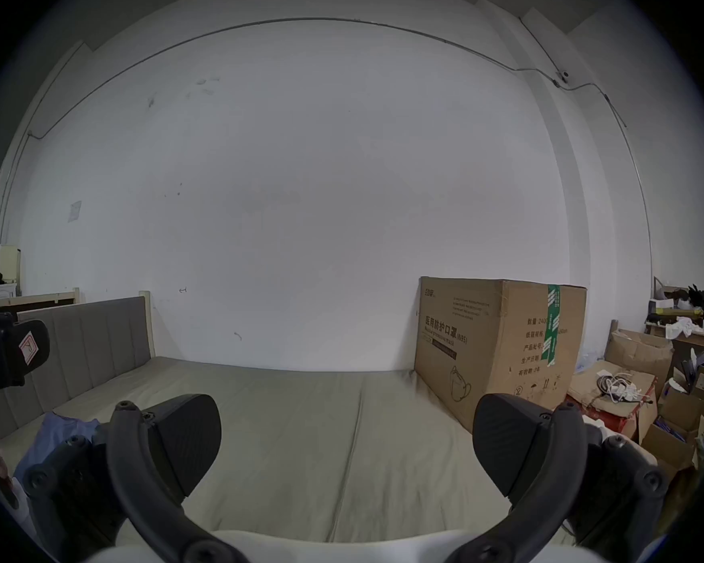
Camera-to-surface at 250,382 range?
Roughly 874 mm.
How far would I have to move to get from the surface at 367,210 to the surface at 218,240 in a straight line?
Roughly 770 mm.
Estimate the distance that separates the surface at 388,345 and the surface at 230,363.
Roughly 841 mm.
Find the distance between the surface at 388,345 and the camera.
Roughly 1132 mm.
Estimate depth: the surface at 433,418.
Roughly 669 mm.
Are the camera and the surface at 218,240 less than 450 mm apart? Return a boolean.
False
